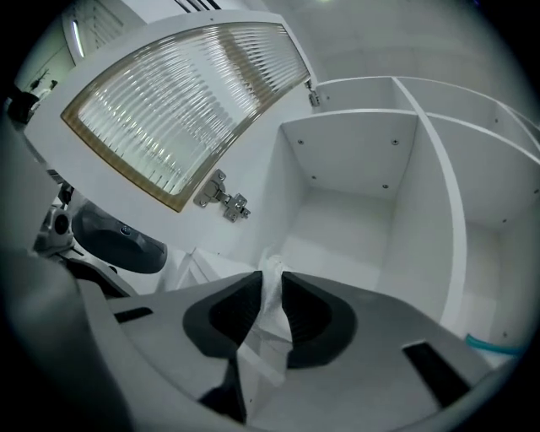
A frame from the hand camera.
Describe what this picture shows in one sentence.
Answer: A gripper with black tips holds a piece of white crumpled material in front of an empty white cabinet whose door, fitted with a ribbed glass-like panel, is open.
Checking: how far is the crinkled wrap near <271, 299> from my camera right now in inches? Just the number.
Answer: 3.9
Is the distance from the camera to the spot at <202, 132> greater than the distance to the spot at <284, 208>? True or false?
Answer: false
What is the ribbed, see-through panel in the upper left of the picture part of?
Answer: A cabinet door
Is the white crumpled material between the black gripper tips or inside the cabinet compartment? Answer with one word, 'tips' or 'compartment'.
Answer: Tips
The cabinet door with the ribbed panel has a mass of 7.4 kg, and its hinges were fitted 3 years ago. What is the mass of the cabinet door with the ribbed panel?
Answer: 7.4 kg
